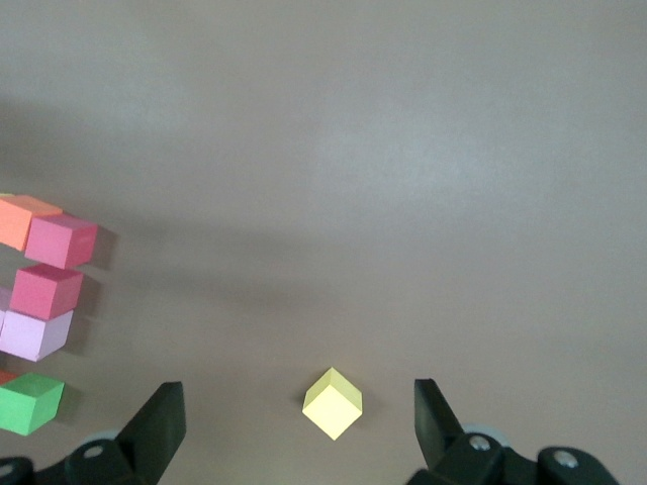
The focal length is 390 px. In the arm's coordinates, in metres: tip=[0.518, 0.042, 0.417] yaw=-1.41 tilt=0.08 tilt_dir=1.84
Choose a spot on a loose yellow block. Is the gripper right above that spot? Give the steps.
Loose yellow block: at (332, 403)
Spot straight below the gripper: (337, 249)
Error right in the picture: about -0.008 m
Error up in the picture: about -0.216 m
Picture right, in the arm's axes = (cos(yaw), sin(yaw)) = (cos(-1.41), sin(-1.41)) = (0.160, -0.987)
Picture up, in the arm's axes = (-sin(yaw), cos(yaw)) = (0.987, 0.160)
Move = error right * picture right + error up * picture up = -0.008 * (0.160, -0.987) + (-0.216) * (0.987, 0.160) = (-0.214, -0.027) m
Target = tip + move = (0.518, 0.042) + (-0.214, -0.027) = (0.304, 0.015) m
Length of the move = sqrt((-0.214)^2 + (-0.027)^2) = 0.216 m
Lined up (within 0.02 m)? 0.216 >= 0.02, so no
